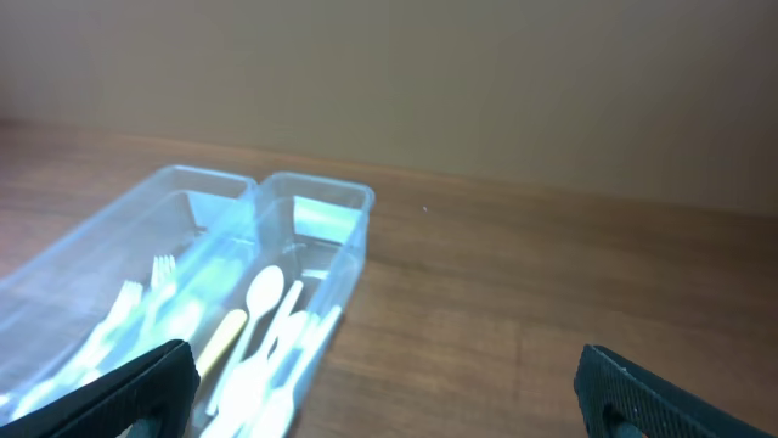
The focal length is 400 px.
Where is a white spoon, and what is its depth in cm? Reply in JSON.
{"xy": [265, 290], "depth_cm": 44.4}
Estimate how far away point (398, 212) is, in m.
0.57
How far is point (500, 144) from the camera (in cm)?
61.2
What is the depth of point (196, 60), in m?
0.62
